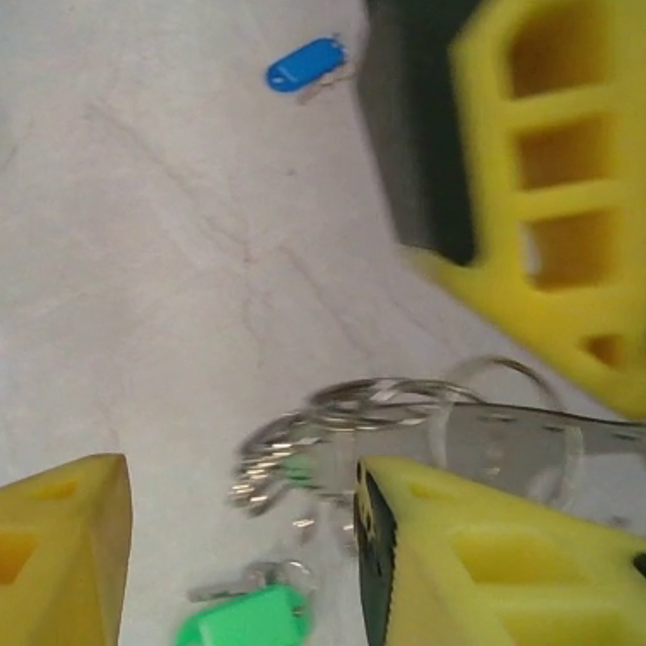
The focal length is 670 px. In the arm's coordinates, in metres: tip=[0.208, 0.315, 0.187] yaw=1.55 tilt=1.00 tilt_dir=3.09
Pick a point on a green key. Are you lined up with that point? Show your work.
Green key: at (269, 616)
Going straight down, the gripper lands at: (224, 583)
Error right in the picture: about 0.015 m
Error up in the picture: about -0.011 m
Picture right, in the arm's axes = (cos(yaw), sin(yaw)) = (cos(1.55), sin(1.55)) = (0.021, 1.000)
Picture up, in the arm's axes = (-sin(yaw), cos(yaw)) = (-1.000, 0.021)
Move = error right * picture right + error up * picture up = 0.015 * (0.021, 1.000) + (-0.011) * (-1.000, 0.021) = (0.011, 0.015) m
Target = tip + move = (0.208, 0.315) + (0.011, 0.015) = (0.219, 0.330) m
Length of the move = sqrt(0.011^2 + 0.015^2) = 0.019 m
Lined up (within 0.02 m)? 0.019 < 0.02, so yes
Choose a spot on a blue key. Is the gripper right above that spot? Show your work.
Blue key: at (315, 60)
Going straight down, the gripper lands at: (224, 583)
Error right in the picture: about 0.049 m
Error up in the picture: about 0.253 m
Picture right, in the arm's axes = (cos(yaw), sin(yaw)) = (cos(1.55), sin(1.55)) = (0.021, 1.000)
Picture up, in the arm's axes = (-sin(yaw), cos(yaw)) = (-1.000, 0.021)
Move = error right * picture right + error up * picture up = 0.049 * (0.021, 1.000) + 0.253 * (-1.000, 0.021) = (-0.252, 0.054) m
Target = tip + move = (0.208, 0.315) + (-0.252, 0.054) = (-0.044, 0.369) m
Length of the move = sqrt((-0.252)^2 + 0.054^2) = 0.258 m
Lined up (within 0.02 m)? 0.258 >= 0.02, so no
